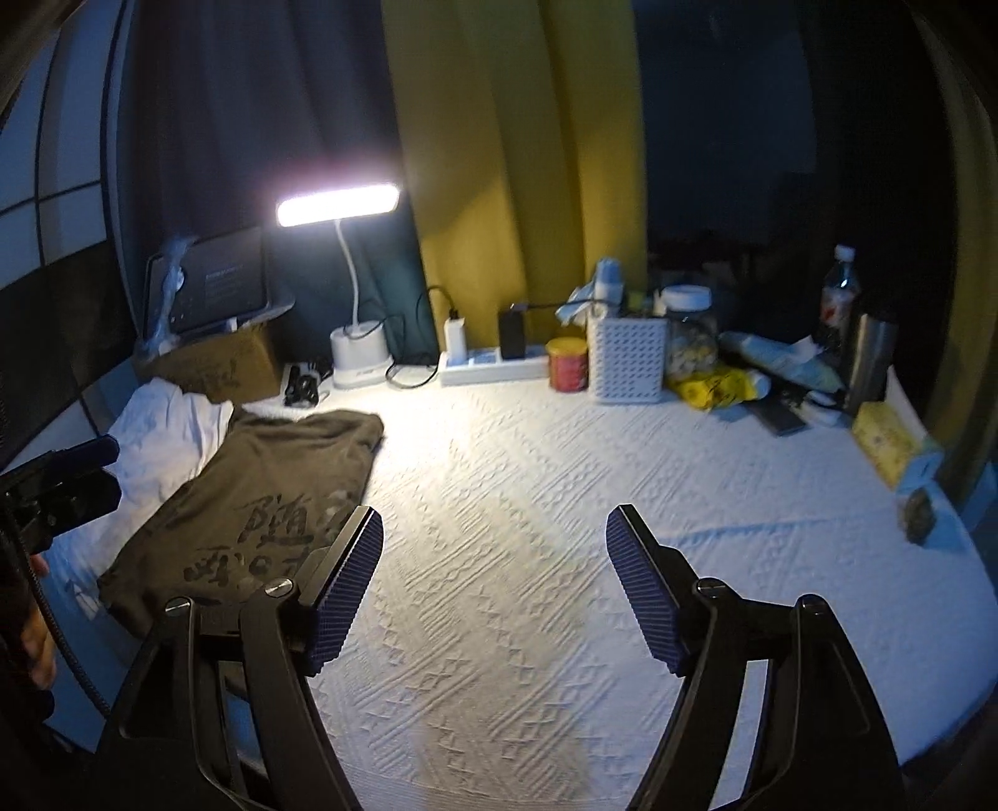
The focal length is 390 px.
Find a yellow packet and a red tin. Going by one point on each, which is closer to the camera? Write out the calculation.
Yellow packet: pixel (712, 387), depth ~ 42.2 cm
Red tin: pixel (568, 364), depth ~ 50.2 cm
Depths: 42.2 < 50.2
Closer: yellow packet
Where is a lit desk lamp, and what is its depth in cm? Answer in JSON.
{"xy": [340, 203], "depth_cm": 38.9}
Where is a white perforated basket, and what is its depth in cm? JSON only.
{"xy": [627, 365], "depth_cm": 45.5}
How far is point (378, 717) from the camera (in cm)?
17.9
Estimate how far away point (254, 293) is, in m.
0.491
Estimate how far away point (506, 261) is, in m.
0.511
